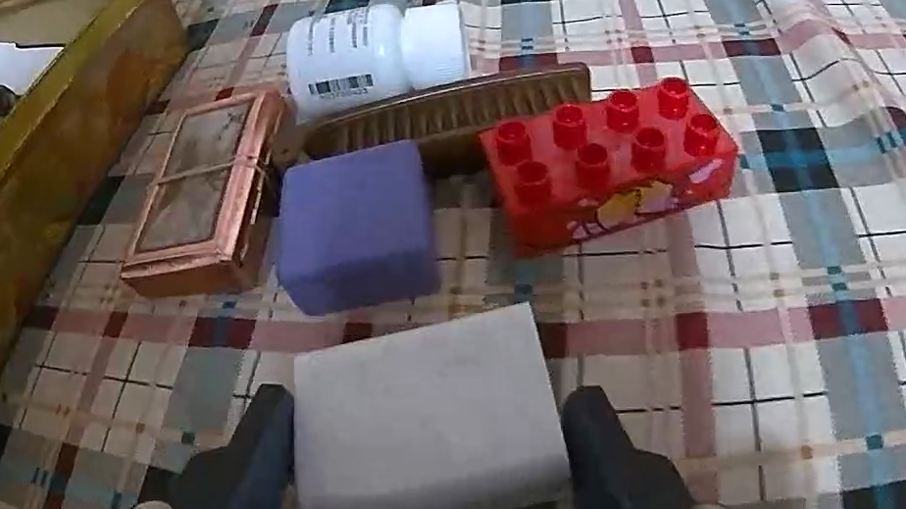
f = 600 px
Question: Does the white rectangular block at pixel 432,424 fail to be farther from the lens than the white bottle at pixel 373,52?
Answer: Yes

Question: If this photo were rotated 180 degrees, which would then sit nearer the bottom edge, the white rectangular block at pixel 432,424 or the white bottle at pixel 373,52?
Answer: The white bottle

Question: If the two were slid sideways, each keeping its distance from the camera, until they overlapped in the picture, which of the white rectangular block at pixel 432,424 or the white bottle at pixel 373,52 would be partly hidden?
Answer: The white bottle

